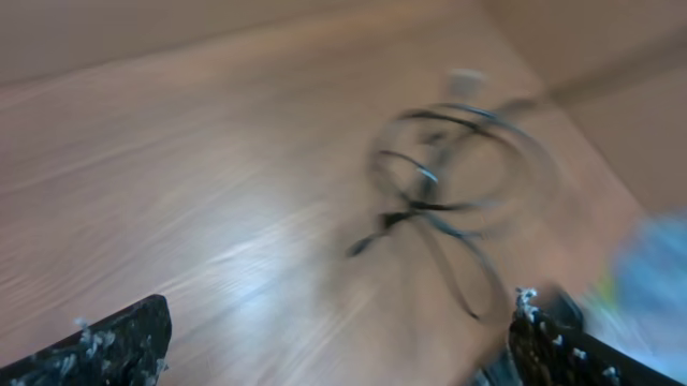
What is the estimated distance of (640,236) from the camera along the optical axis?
32.42 inches

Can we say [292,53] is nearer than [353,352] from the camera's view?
No

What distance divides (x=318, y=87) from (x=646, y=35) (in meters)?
0.70

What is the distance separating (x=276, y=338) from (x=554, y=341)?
0.48m

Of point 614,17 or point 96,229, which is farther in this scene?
point 614,17

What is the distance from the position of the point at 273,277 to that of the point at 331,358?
146mm

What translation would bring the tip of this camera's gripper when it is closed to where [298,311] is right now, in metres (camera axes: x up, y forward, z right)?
(-0.142, 0.424, -0.067)

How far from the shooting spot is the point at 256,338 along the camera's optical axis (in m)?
0.49

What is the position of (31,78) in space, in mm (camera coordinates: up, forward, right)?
(175, 526, -476)

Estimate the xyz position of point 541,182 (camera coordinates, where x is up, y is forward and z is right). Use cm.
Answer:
(2.5, 78.3, 44.4)

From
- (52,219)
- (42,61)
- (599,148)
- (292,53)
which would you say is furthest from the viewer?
(599,148)

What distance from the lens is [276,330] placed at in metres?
0.50

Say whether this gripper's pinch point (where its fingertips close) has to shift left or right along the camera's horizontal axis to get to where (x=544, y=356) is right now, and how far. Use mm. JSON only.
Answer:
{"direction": "right", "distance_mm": 47}

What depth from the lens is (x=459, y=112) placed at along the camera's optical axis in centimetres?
78.5

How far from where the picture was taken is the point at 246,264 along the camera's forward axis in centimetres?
52.1

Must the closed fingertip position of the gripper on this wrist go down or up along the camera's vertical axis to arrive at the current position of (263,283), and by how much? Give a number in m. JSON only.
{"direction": "down", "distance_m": 0.100}

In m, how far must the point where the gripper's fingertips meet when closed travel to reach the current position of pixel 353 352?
0.47

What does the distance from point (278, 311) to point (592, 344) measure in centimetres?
48.7

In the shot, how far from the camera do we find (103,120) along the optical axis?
536 mm

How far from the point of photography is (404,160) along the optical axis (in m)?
0.69

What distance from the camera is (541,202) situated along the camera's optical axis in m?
0.76

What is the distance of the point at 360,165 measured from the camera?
649 mm

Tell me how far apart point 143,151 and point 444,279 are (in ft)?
1.77

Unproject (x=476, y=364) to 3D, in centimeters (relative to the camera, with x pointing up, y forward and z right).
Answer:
(-28.1, 57.1, 21.6)

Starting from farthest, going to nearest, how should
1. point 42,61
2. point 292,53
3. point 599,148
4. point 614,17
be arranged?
1. point 599,148
2. point 614,17
3. point 292,53
4. point 42,61

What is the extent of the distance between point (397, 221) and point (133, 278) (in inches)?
16.48

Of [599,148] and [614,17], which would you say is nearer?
[614,17]
